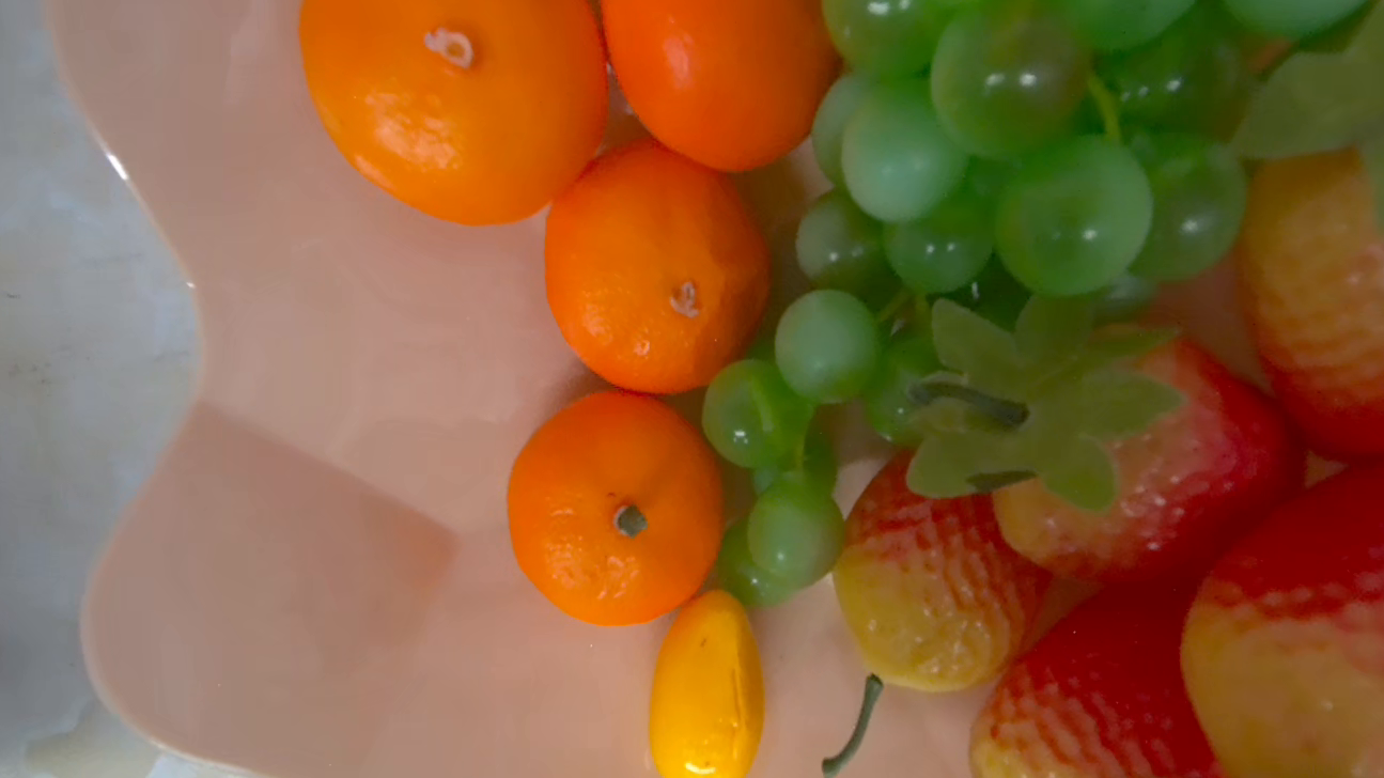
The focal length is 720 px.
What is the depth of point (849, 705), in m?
0.16
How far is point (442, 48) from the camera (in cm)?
10.3
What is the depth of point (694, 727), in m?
0.14
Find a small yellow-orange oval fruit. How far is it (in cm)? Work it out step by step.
Pixel: (708, 706)
Opposite edges: (651, 697), (763, 697)
Span in pixels = 763 - 651 = 112 px
Physical span ~ 2.2 cm
Depth = focal length * physical span / span in pixels = 720 * 2.2 / 112 = 14.1 cm
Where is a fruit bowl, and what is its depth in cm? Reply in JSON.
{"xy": [323, 636], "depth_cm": 13.6}
